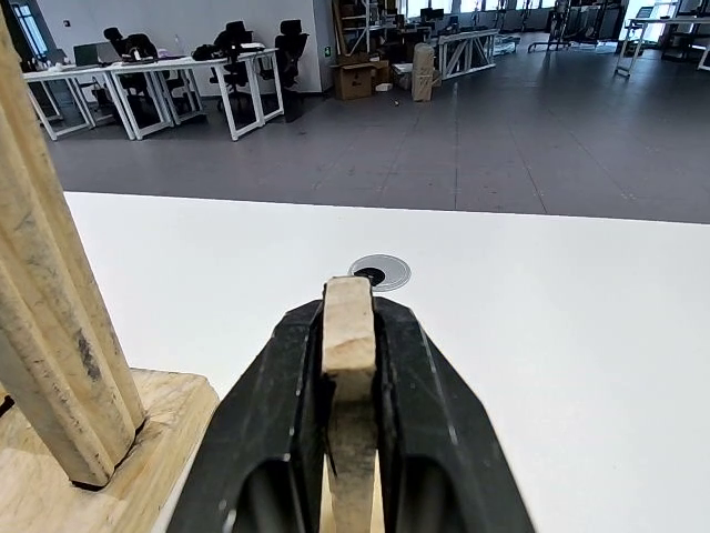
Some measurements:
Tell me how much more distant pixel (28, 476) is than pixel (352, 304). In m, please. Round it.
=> 0.08m
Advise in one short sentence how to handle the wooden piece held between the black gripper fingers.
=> Keep a firm, steady grip on it and move it slowly so it doesn't knock the wooden structure on the left.
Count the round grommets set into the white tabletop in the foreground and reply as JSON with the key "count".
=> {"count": 1}
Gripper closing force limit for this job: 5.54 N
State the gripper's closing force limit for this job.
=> 5.54 N
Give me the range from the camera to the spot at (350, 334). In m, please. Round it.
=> 0.07m
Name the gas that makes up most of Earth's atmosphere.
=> Nitrogen
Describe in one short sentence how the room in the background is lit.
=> Daylight comes in through windows at the back, and the room looks fairly bright.
